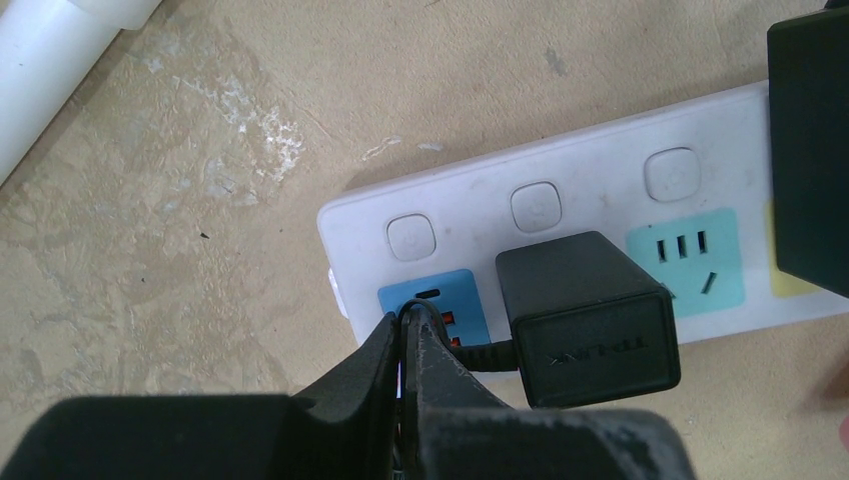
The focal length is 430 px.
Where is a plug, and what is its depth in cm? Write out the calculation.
Position in the image: (591, 317)
Endpoints: (512, 336), (671, 300)
Size in the image = √((671 - 512)² + (336 - 300)²) = 163 px
Actual size ≈ 3.6 cm
Distance = focal length · actual size / size in the image = 430 · 3.6 / 163 = 9.5 cm
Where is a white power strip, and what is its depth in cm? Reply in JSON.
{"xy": [558, 187], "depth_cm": 13.3}
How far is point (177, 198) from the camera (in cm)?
17.8
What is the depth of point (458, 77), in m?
0.16
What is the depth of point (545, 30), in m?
0.15
